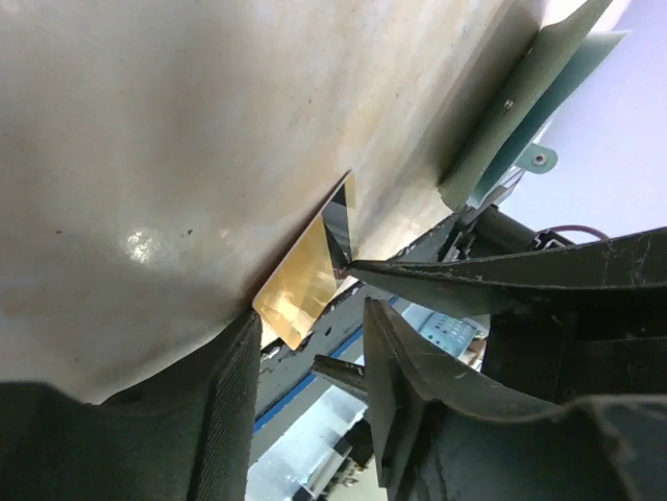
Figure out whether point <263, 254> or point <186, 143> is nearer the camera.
Point <186, 143>
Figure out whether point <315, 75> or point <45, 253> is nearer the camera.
Point <45, 253>
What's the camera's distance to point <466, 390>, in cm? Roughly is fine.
8 centimetres
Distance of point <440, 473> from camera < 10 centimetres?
Yes
